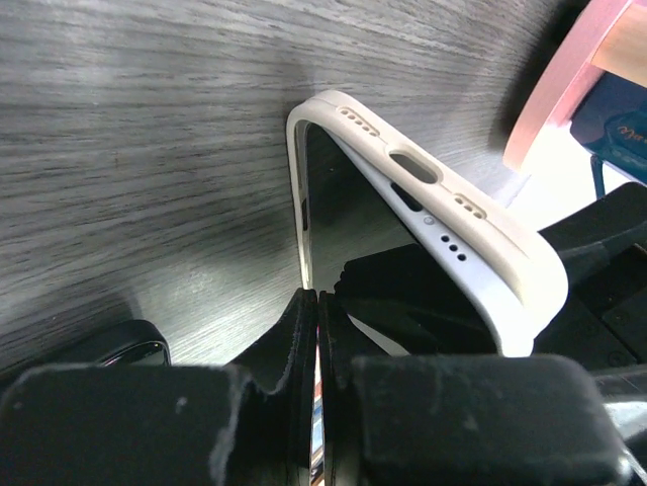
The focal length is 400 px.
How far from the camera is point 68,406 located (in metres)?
0.031

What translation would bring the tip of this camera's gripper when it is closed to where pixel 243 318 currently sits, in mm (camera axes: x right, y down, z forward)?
(-29, 11, 8)

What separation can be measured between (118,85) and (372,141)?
54mm

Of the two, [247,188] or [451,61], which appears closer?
[247,188]

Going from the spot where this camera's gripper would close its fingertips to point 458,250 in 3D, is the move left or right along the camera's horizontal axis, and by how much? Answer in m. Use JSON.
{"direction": "right", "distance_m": 0.032}

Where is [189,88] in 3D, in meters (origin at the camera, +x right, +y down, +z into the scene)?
(-0.026, -0.030, 0.075)

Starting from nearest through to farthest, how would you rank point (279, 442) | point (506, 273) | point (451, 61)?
point (279, 442) < point (506, 273) < point (451, 61)

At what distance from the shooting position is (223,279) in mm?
128

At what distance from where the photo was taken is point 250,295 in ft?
0.487

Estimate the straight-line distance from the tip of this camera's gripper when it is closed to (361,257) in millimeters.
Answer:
25

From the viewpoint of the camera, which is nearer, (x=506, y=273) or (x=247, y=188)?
(x=506, y=273)

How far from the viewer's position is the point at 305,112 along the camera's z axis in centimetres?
9.8

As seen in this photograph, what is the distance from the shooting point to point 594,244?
15.3cm

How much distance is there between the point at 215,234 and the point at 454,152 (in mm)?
170

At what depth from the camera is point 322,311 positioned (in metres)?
0.110

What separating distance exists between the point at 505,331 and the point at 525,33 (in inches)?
7.08

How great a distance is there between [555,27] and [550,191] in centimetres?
51.2

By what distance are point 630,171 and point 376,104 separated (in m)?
0.250

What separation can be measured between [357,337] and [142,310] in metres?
0.058

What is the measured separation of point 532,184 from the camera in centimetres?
68.2

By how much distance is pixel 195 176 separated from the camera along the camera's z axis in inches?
3.54

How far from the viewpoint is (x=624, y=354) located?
0.500 feet

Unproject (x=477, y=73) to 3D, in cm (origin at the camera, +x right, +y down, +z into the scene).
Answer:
(7.0, -7.9, 18.0)

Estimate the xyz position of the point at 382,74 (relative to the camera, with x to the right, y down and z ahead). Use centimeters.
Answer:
(1.8, -5.2, 12.1)

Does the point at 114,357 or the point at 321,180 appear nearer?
the point at 114,357

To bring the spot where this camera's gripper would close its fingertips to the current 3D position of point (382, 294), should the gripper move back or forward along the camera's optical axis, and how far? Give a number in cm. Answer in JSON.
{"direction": "back", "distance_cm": 1.8}

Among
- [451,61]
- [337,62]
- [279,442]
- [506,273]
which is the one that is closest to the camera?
[279,442]
